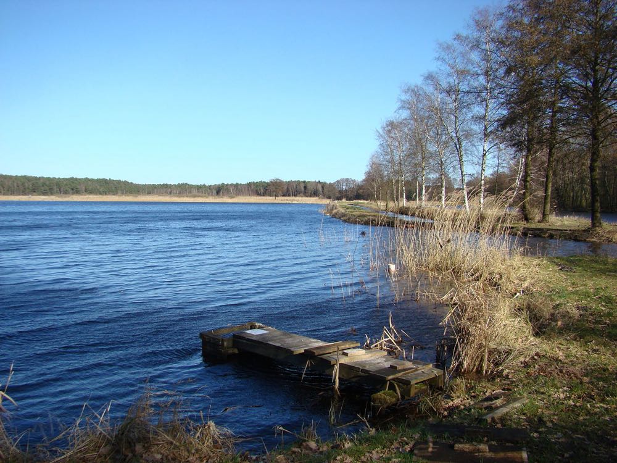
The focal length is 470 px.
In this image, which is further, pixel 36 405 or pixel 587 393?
pixel 36 405

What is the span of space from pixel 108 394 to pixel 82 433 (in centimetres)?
263

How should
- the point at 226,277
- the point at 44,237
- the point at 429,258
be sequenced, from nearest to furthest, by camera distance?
the point at 429,258, the point at 226,277, the point at 44,237

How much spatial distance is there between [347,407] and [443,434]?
6.88 ft

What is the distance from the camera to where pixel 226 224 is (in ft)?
160

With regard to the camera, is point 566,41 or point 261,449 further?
point 566,41

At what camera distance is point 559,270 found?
517 inches

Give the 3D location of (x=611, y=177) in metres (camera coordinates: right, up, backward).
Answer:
(29.87, 5.32, -46.66)

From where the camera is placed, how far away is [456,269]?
43.8ft

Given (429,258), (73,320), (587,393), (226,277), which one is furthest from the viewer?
(226,277)

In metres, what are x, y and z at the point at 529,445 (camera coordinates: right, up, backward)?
(2.10, -2.03, -4.50)

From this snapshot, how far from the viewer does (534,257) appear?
14906mm

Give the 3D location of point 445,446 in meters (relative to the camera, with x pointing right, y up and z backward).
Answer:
(1.31, -2.04, -4.51)

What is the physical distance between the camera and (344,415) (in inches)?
256

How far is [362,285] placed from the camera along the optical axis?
15.4 metres

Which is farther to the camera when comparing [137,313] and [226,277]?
[226,277]

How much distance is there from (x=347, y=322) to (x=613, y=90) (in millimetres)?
16994

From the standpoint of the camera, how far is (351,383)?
7.64 meters

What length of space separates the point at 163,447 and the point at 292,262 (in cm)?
1619

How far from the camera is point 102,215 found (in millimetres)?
63281

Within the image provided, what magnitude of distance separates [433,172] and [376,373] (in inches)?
1405

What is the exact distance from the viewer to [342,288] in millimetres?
14695

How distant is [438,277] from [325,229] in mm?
25367
